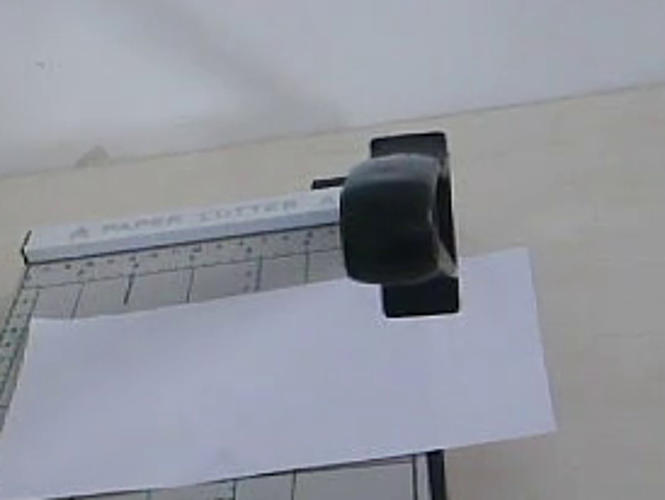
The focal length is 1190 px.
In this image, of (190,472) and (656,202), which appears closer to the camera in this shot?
(190,472)

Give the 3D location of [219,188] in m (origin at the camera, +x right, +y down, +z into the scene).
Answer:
(-0.062, -0.034, 0.658)

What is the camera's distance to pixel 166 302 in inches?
19.94

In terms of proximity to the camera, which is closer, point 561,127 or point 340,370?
point 340,370

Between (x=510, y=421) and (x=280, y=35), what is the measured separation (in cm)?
31.4

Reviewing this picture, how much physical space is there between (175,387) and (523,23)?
30.3 centimetres

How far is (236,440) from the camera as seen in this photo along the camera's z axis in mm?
423

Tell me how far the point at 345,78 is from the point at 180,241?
6.92 inches

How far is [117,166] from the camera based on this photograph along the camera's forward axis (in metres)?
0.703

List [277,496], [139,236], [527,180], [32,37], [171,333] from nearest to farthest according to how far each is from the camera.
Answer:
[277,496]
[171,333]
[139,236]
[527,180]
[32,37]

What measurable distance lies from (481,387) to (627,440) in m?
0.061

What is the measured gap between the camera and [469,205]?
600mm

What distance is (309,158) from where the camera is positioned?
668 millimetres

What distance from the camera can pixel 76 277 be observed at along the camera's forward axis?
0.533m

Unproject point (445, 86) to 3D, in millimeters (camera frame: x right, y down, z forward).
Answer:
(62, -90, 671)

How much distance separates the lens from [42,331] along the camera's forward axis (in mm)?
504

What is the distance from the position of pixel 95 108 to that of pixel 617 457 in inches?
14.82

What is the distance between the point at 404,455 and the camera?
40.2 cm

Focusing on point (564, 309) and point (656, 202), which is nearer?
point (564, 309)

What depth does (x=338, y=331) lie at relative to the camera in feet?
1.531

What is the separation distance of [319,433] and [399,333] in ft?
0.191

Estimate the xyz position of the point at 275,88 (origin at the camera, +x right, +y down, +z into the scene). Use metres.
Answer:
(-0.032, -0.091, 0.674)

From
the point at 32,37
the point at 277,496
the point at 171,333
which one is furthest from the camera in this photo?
the point at 32,37
